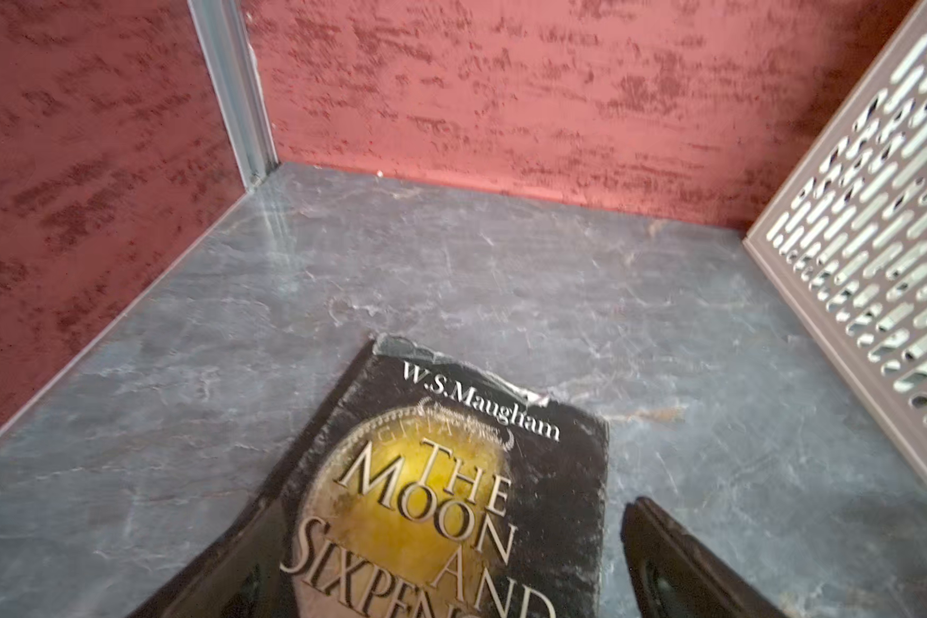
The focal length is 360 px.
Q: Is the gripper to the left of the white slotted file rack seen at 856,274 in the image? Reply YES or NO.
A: YES
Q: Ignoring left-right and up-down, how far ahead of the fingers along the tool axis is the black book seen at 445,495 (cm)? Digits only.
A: 4.9
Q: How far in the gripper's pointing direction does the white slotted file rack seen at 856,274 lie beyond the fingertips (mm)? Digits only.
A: 190
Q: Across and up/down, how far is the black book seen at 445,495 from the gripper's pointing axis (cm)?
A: left by 0.4 / down by 5.5
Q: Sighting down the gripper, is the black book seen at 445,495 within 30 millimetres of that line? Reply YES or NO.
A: NO
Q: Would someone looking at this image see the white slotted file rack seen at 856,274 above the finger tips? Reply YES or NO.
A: YES
